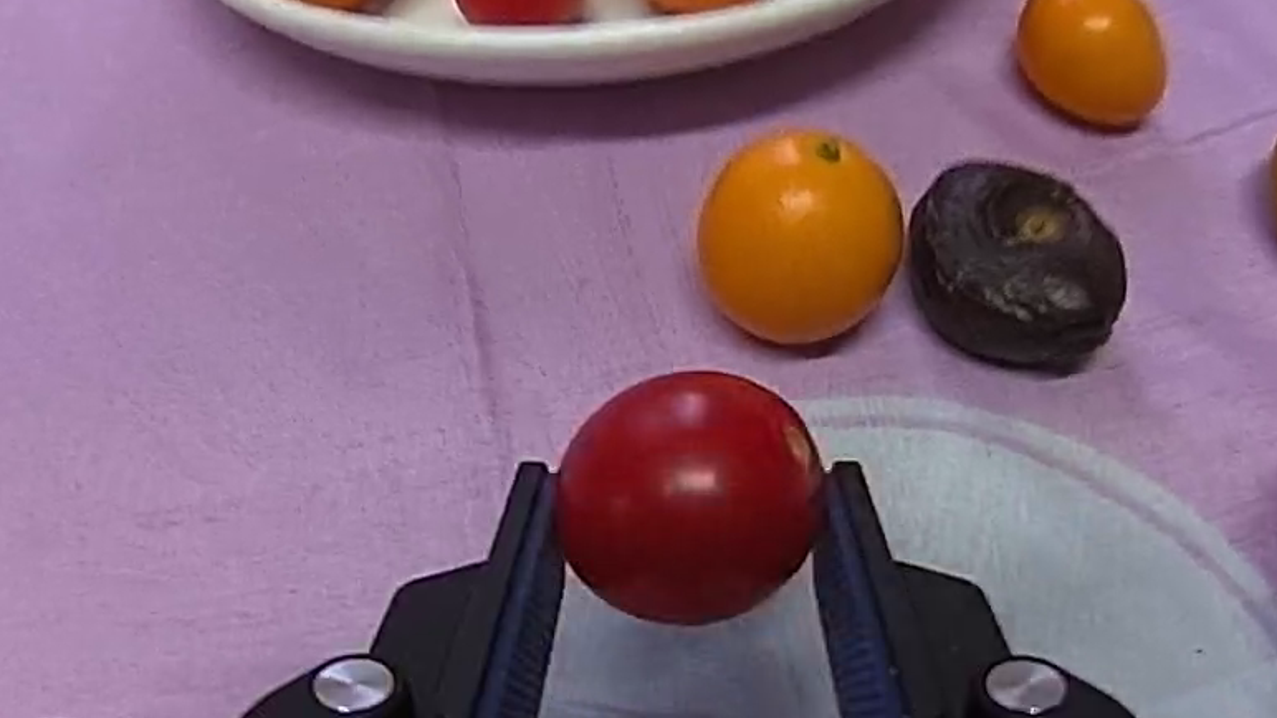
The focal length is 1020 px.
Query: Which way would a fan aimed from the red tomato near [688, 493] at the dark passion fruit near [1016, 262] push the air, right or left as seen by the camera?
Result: right
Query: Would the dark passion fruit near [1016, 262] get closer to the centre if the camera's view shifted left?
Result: no
